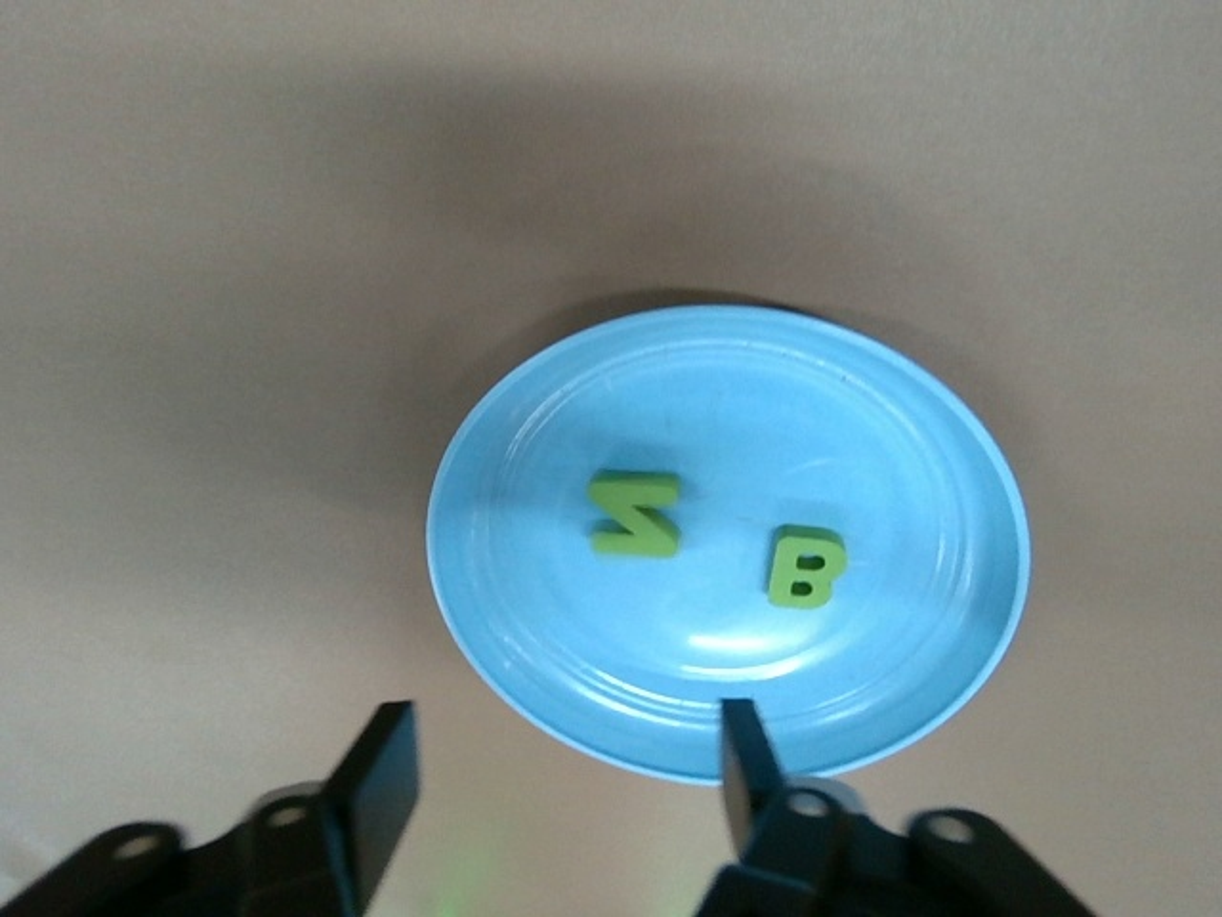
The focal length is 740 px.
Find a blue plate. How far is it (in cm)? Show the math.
Location: (783, 419)
Edge pixels: (428, 544), (1028, 544)
Size in the image = 1028 - 428 = 600 px
Actual size ~ 19.3 cm
Depth = focal length * actual size / size in the image = 740 * 19.3 / 600 = 23.8 cm
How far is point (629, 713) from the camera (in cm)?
30.2
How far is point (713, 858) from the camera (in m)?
0.360
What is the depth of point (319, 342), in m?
0.251
